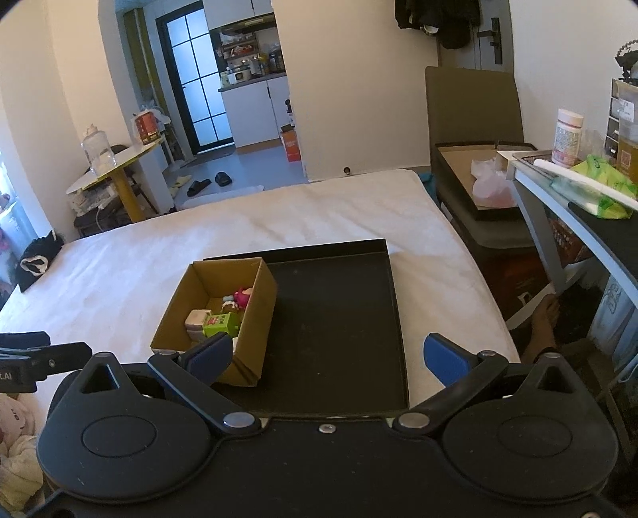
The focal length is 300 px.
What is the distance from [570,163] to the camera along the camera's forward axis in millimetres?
337

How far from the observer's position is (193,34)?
7.520 ft

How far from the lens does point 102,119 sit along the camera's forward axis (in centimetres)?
139.6

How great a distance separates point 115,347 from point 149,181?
165.4 cm

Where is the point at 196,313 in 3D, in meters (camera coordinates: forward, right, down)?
(0.486, -0.234, 0.090)

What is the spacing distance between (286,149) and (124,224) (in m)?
1.419

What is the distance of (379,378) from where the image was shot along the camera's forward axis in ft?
1.322

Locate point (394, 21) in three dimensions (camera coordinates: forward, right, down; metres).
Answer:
(1.225, 0.369, -1.351)

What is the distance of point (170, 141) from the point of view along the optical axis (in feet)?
9.482

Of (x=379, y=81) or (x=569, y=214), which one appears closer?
(x=569, y=214)

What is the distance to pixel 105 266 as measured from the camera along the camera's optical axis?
787 mm

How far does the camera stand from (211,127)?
3054mm

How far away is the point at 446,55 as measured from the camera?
1.271 metres

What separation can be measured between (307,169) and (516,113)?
4.268 ft

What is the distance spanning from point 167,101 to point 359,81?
2.537m

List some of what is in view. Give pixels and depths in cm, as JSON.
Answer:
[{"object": "black tray", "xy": [351, 319], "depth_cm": 49.3}]

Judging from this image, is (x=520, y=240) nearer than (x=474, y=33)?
Yes

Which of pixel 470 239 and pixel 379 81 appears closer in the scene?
pixel 470 239
